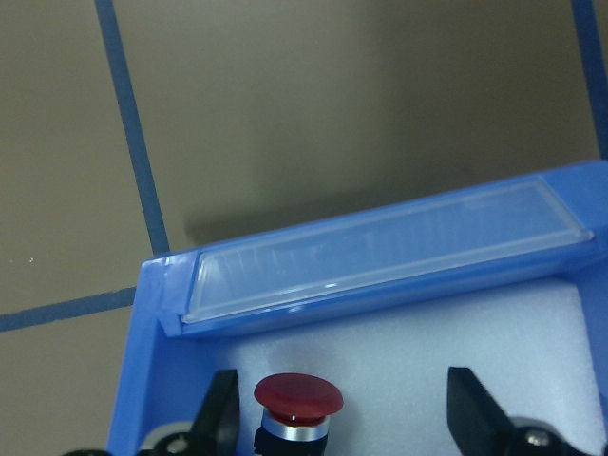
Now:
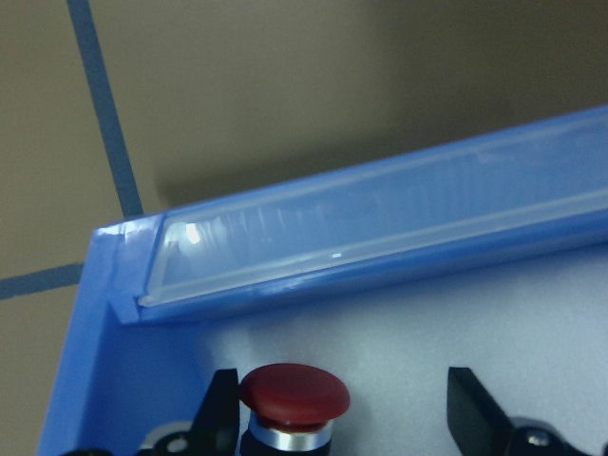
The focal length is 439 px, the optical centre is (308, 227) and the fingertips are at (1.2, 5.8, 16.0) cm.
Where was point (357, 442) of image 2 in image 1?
[349, 440]
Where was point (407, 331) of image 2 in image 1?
[390, 347]
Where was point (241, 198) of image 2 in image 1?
[260, 238]
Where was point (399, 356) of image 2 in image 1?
[384, 367]
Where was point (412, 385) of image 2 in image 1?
[395, 391]
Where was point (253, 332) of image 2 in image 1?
[265, 347]
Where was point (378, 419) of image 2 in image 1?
[367, 420]
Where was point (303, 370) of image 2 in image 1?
[306, 378]
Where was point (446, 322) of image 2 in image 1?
[421, 339]
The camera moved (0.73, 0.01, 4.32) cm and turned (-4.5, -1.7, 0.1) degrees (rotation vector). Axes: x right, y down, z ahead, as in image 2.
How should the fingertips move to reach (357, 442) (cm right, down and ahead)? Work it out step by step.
Match in image 1: (349, 440)
Lens distortion: small
Corrected for the turn = (349, 440) rotated by (4.5, 1.7, -0.1) degrees = (361, 399)
Parallax in y = 399 − 442 = -43 px
Pixels from centre = 399 − 227 = 172 px
Depth = (focal length × move down − pixels from centre × move ahead) / parallax = (439 × 0.01 − 172 × 4.32) / (-43) = (4.39 − 743.04) / (-43) = -738.65 / (-43) = 17.2 cm
Right of the camera = (x − centre x) × depth / focal length = (357 − 308) × 17.2 / 439 = 1.9 cm
Down from the camera = (y − centre y) × depth / focal length = (442 − 227) × 17.2 / 439 = 8.4 cm
Offset = (right, down, depth) − fingertips = (1.9, 8.4, 17.2) − (1.2, 5.8, 16.0) = (0.7, 2.6, 1.2) cm
Is that point where the fingertips would close? no
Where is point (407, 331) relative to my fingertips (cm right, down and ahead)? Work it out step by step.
Match in image 1: (390, 347)
Lens distortion: small
Corrected for the turn = (390, 347) rotated by (4.5, 1.7, -0.1) degrees = (402, 311)
Parallax in y = 311 − 331 = -20 px
Pixels from centre = 311 − 227 = 84 px
Depth = (focal length × move down − pixels from centre × move ahead) / parallax = (439 × 0.01 − 84 × 4.32) / (-20) = (4.39 − 362.88) / (-20) = -358.49 / (-20) = 17.9 cm
Right of the camera = (x − centre x) × depth / focal length = (407 − 308) × 17.9 / 439 = 4.0 cm
Down from the camera = (y − centre y) × depth / focal length = (331 − 227) × 17.9 / 439 = 4.2 cm
Offset = (right, down, depth) − fingertips = (4.0, 4.2, 17.9) − (1.2, 5.8, 16.0) = (2.8, -1.6, 1.9) cm
Is that point where the fingertips would close? no
